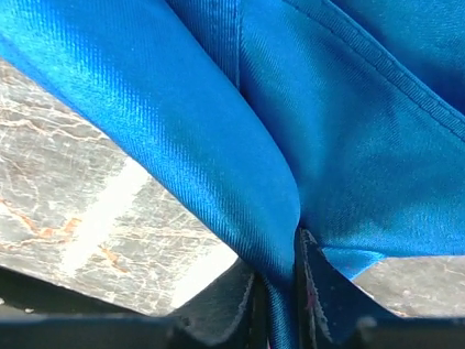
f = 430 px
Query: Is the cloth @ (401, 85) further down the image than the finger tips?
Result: no
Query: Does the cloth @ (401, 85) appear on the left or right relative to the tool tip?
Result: right
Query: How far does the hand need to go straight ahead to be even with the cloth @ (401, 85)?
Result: about 0.6 inches
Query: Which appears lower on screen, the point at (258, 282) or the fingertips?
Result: the point at (258, 282)
